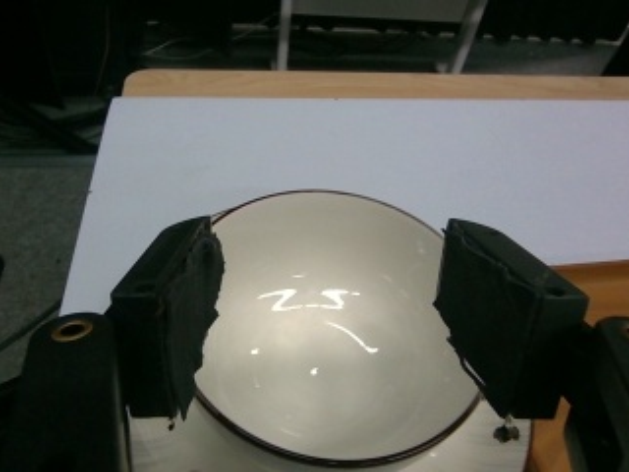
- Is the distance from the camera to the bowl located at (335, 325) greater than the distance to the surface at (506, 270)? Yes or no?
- yes
